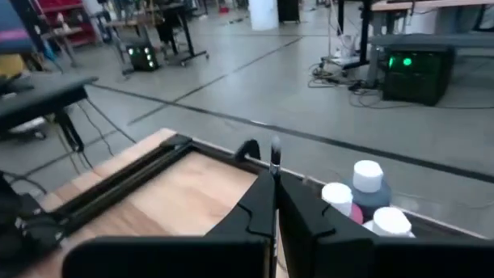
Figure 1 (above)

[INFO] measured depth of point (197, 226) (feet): 1.5
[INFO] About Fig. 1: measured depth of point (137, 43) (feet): 14.8
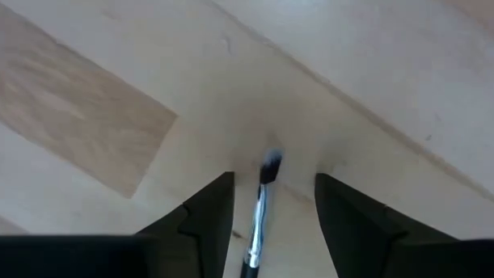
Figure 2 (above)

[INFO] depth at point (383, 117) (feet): 0.3
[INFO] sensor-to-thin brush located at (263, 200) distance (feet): 0.4
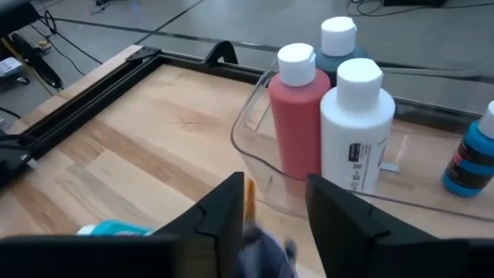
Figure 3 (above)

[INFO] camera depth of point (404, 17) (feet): 7.0
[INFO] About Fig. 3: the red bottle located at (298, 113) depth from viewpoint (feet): 0.7
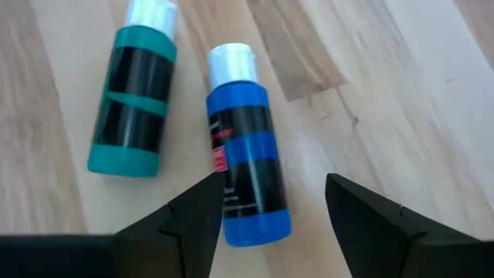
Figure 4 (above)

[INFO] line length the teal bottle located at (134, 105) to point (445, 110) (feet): 0.6
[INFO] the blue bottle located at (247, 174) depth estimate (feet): 0.4
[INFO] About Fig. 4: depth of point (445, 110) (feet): 0.5
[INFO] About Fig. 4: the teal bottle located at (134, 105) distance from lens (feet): 0.4
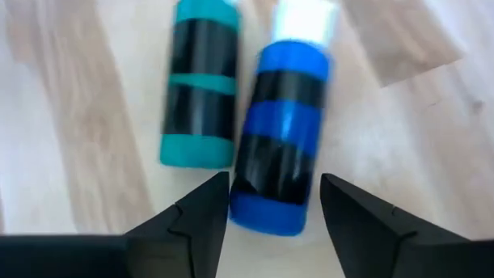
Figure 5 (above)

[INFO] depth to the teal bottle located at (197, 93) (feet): 0.3
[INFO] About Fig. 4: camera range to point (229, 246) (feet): 0.5
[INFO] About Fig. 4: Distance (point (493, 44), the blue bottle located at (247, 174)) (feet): 0.6
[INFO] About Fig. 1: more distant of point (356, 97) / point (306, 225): point (356, 97)
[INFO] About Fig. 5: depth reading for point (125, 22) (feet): 0.5
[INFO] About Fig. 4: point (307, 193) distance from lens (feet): 0.5
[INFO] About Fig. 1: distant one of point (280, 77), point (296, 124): point (280, 77)
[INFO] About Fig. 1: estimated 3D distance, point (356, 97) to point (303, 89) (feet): 2.0
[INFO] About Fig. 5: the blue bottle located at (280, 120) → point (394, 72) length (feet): 0.2
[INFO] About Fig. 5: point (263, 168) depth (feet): 0.3
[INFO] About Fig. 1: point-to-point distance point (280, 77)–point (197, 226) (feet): 10.7
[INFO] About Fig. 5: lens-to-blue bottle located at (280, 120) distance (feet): 0.3
